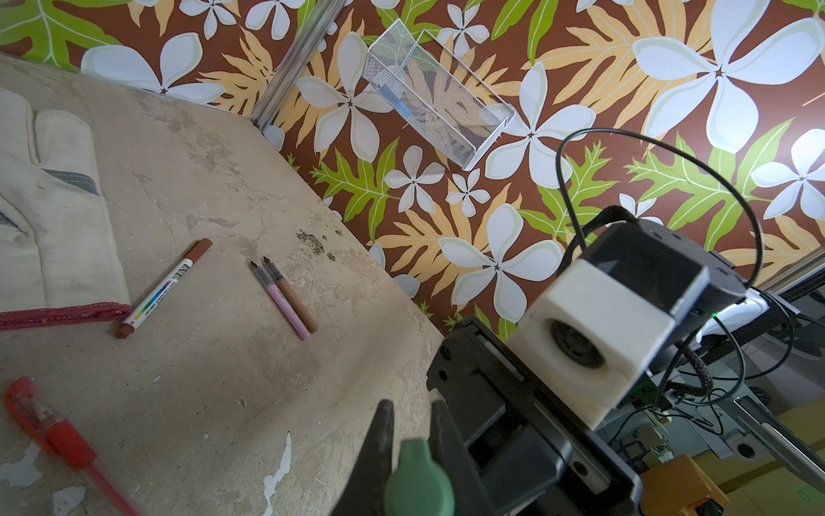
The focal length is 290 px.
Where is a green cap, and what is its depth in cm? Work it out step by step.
Position in the image: (419, 488)
Edges: (389, 477), (448, 477)
Apparent size = 448 - 389 = 59 px
Real size ≈ 1.3 cm
Distance from the camera = focal length × real size / apparent size = 290 × 1.3 / 59 = 6.4 cm
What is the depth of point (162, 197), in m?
0.349
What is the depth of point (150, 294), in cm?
26.2
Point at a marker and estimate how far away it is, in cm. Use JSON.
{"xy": [153, 299], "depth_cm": 25.9}
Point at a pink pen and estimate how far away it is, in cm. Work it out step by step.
Position in the image: (262, 273)
Edges: (255, 263), (307, 339)
Apparent size = √((307 - 255)² + (339 - 263)²) = 92 px
Real size ≈ 11.7 cm
Distance from the camera = focal length × real size / apparent size = 290 × 11.7 / 92 = 36.9 cm
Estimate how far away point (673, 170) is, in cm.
55.1
